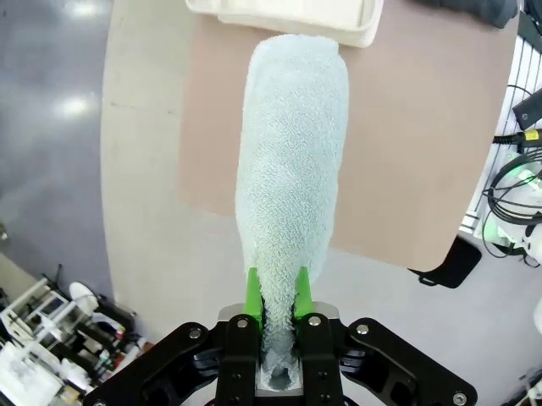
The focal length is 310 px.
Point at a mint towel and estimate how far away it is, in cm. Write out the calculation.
Pixel: (292, 152)
Edges: (236, 207), (333, 218)
Size in the image = √((333 - 236)² + (218 - 207)²) = 98 px
Actual size ≈ 5.4 cm
Depth = focal length × actual size / size in the image = 310 × 5.4 / 98 = 17.1 cm
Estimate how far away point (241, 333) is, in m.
0.104
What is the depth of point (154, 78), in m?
1.456
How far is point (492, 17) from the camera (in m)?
0.331
